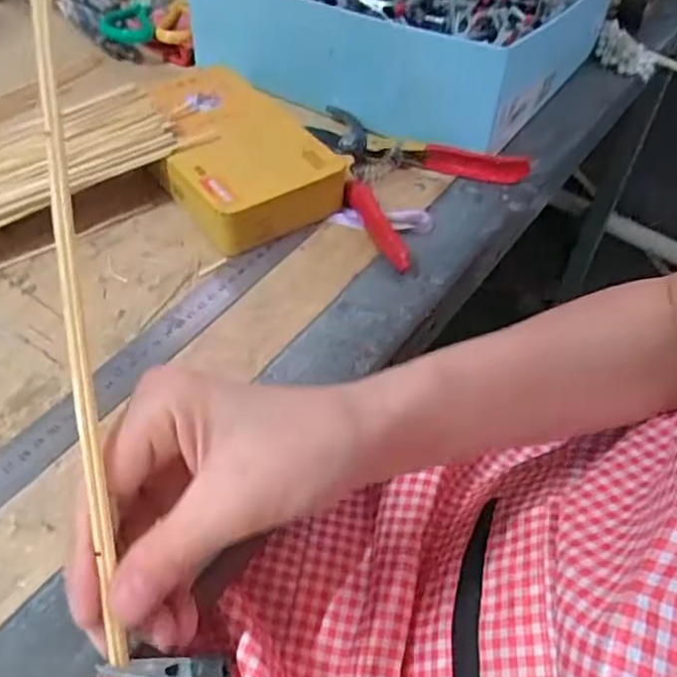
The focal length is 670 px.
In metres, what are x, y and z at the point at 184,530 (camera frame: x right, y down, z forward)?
(-0.052, 0.065, 0.224)

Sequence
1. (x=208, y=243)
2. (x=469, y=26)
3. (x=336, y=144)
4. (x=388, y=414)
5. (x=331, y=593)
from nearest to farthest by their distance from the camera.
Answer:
(x=388, y=414), (x=331, y=593), (x=208, y=243), (x=336, y=144), (x=469, y=26)

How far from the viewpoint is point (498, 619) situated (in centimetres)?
33.7

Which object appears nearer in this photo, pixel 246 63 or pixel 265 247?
pixel 265 247

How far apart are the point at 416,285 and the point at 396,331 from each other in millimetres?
45

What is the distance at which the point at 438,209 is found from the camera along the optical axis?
0.501 m

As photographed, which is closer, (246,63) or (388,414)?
(388,414)

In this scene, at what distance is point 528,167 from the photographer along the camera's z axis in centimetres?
53.8

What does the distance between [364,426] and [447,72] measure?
1.149ft

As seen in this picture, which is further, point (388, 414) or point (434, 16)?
point (434, 16)

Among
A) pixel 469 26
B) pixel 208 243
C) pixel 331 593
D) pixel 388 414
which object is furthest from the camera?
pixel 469 26

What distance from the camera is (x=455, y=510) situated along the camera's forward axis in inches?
17.54

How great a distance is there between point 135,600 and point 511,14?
607 millimetres

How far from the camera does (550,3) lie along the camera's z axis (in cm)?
63.2

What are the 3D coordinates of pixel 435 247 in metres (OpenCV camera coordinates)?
(0.069, -0.065, 0.479)

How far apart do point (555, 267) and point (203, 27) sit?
717mm

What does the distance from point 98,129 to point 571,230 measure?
781 mm

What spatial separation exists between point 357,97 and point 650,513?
405mm

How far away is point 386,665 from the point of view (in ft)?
1.165

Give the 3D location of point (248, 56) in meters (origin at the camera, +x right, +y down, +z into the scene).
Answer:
(-0.076, -0.237, 0.560)

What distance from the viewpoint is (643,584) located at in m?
0.237

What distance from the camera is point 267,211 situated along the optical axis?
454 mm

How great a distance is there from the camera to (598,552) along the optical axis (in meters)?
0.293
